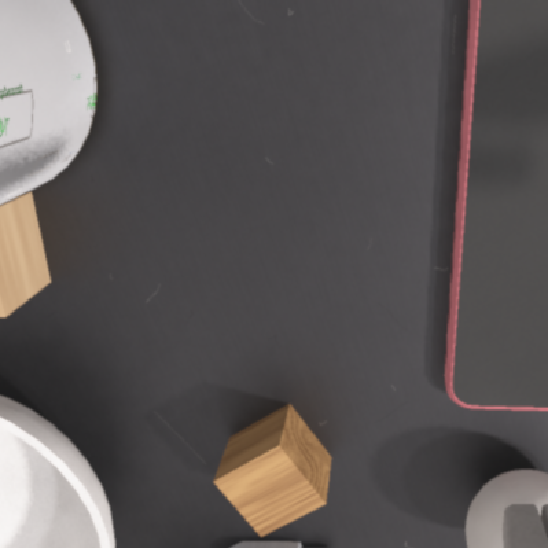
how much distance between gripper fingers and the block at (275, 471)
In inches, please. I'd put it at 4.9 inches.
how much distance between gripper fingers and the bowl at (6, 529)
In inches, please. I'd put it at 9.1 inches.
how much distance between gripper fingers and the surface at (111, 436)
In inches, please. I'd put it at 7.2 inches.
